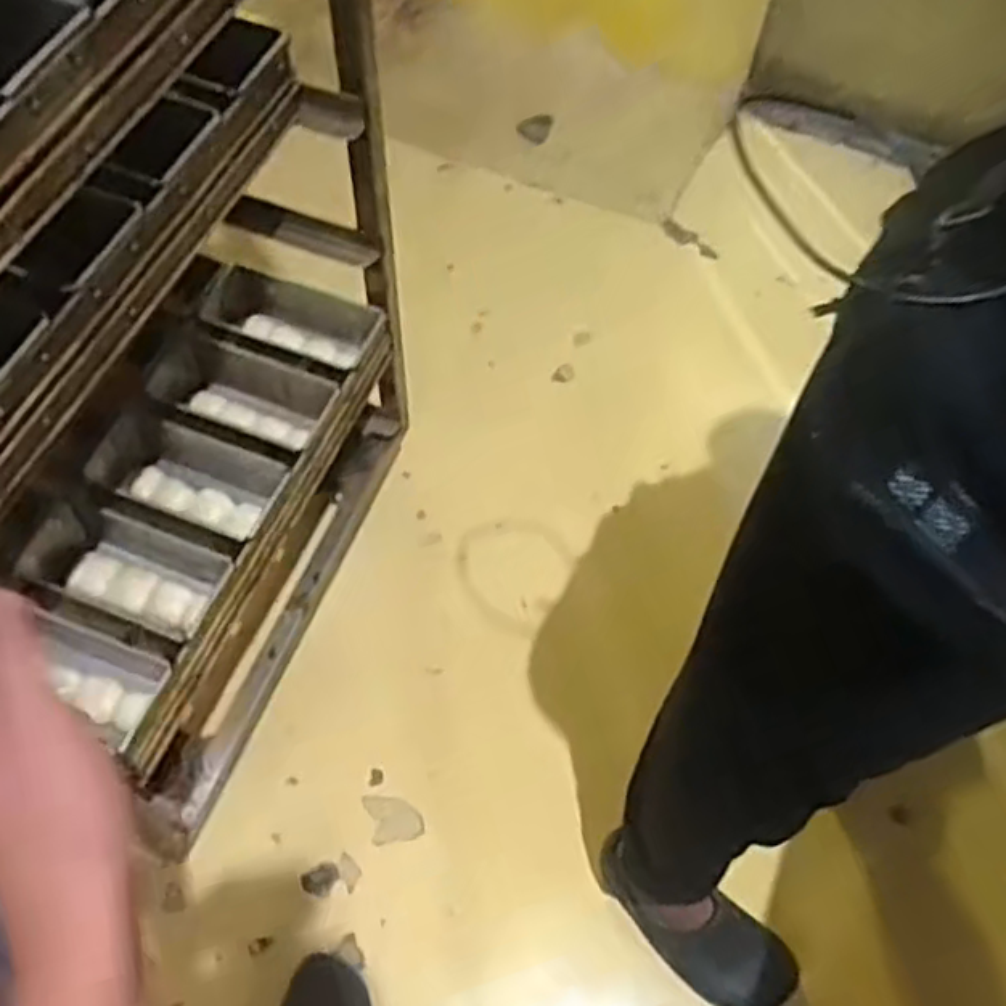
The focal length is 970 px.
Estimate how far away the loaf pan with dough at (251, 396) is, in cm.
117.0
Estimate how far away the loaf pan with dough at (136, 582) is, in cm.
105.0
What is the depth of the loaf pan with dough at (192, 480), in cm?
111.0
